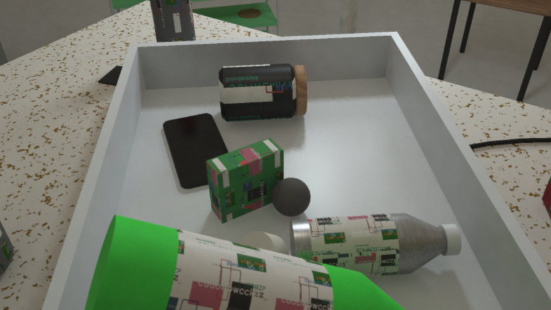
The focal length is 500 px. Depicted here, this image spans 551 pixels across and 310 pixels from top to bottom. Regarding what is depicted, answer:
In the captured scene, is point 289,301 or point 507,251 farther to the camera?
point 507,251

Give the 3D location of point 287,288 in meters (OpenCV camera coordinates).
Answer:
(0.008, 0.087, 0.330)

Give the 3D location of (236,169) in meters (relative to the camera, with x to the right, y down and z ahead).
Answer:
(-0.040, 0.015, 0.517)

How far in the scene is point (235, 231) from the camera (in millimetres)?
542

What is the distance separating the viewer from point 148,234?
0.31m

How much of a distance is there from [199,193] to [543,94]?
2335 mm

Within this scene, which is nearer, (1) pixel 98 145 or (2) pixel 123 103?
(1) pixel 98 145

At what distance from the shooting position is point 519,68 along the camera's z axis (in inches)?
104.31

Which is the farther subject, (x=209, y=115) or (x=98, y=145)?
(x=209, y=115)

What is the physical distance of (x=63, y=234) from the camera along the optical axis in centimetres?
54.5

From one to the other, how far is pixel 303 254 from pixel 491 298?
7.20 inches

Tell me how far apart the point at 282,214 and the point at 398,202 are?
136mm

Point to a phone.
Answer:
(193, 147)

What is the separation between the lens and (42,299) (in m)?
0.48

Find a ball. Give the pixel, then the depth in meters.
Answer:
(291, 197), 0.531 meters

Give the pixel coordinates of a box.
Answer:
(244, 178)

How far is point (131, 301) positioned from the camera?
29.0cm

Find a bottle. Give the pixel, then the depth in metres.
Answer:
[373, 242], 0.458 metres

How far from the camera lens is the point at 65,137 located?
27.00 inches

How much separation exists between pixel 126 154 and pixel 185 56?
195 millimetres

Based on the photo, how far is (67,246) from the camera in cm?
43.3
